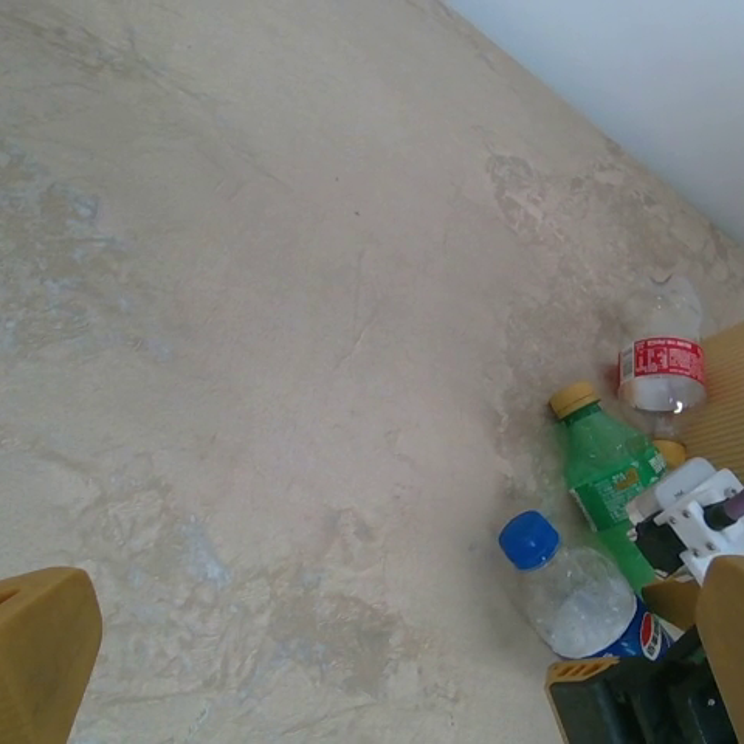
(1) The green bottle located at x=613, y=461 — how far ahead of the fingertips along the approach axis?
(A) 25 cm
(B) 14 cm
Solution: (A)
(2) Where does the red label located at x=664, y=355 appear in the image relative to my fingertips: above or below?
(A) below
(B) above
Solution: (B)
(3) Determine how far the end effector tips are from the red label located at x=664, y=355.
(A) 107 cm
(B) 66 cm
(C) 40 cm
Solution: (C)
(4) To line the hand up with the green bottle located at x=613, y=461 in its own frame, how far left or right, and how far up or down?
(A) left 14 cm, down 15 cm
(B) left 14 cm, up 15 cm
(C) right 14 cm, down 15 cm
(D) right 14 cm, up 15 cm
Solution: (C)
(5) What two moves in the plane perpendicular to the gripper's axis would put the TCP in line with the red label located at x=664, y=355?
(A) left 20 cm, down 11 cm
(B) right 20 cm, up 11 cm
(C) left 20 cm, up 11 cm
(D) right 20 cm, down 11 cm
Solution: (D)
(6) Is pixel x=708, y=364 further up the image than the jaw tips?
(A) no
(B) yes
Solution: (B)
